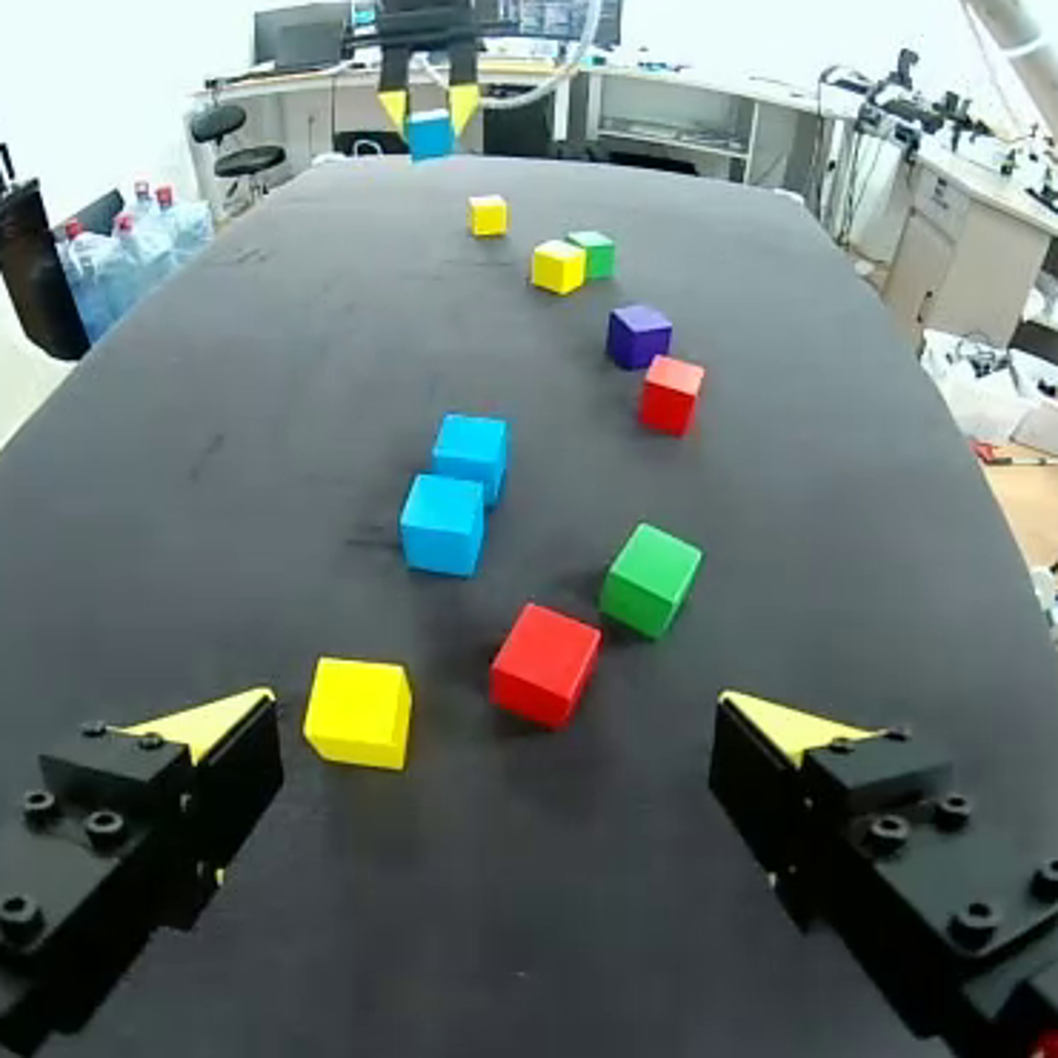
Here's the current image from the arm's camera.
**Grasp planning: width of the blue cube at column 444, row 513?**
3 cm

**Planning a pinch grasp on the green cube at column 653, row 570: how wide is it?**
3 cm

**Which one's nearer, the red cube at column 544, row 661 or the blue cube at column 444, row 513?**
the red cube

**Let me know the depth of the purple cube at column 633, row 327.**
36 cm

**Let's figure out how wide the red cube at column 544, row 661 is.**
3 cm

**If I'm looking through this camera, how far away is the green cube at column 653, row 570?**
23 cm

